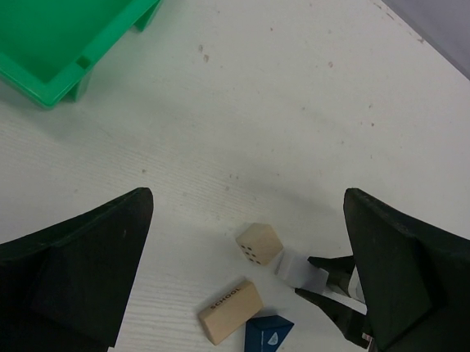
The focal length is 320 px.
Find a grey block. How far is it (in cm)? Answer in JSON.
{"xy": [300, 269], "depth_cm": 36.7}
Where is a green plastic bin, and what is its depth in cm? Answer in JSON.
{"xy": [70, 15], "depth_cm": 26.6}
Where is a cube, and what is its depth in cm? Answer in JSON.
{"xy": [259, 245], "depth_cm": 30.9}
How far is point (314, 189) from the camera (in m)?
0.39
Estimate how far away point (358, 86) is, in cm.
45.4
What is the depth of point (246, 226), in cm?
33.6
